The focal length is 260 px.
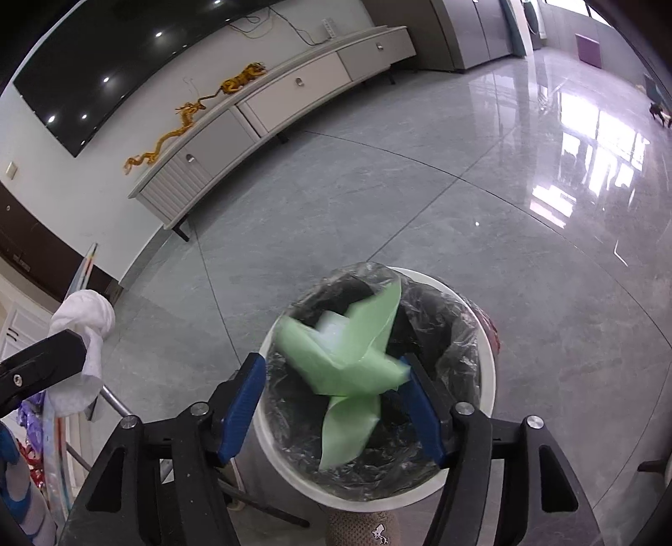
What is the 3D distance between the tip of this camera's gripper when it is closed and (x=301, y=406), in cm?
17.2

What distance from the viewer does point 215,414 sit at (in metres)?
0.076

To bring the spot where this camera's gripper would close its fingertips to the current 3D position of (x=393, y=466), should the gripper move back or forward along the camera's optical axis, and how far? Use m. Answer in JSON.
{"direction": "forward", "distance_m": 0.043}

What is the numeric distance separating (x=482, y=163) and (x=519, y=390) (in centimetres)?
64.1

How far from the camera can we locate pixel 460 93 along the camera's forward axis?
875mm

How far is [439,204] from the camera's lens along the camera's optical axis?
61.1cm

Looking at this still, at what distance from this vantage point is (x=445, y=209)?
0.597 meters

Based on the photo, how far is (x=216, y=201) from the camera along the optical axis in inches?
48.09

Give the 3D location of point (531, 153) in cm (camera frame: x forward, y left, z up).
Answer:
(55.4, -64.8, 44.9)

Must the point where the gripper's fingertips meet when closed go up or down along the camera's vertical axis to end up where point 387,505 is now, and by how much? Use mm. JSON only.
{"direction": "down", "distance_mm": 139}

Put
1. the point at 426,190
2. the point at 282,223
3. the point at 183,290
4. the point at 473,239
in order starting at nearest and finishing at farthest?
1. the point at 473,239
2. the point at 426,190
3. the point at 282,223
4. the point at 183,290

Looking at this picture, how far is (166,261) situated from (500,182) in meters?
1.490

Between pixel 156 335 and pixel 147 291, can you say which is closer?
pixel 156 335

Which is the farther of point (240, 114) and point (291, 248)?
point (240, 114)

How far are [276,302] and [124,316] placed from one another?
1.198m

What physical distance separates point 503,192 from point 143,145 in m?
1.576

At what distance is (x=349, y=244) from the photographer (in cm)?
67.4

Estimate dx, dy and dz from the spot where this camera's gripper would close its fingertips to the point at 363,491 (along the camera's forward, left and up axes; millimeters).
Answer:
(36, -25, -128)

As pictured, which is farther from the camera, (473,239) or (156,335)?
(156,335)

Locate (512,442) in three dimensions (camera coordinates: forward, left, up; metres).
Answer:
(0.061, -0.062, -0.051)

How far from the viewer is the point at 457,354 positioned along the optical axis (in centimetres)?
17.8

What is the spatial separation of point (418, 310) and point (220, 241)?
37.75 inches

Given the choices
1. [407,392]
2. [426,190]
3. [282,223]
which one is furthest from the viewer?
[282,223]

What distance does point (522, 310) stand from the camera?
1.335 ft

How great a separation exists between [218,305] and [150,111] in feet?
3.654

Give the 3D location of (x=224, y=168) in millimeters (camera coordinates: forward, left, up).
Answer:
(1047, 508, 586)

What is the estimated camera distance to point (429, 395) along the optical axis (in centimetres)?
8.6
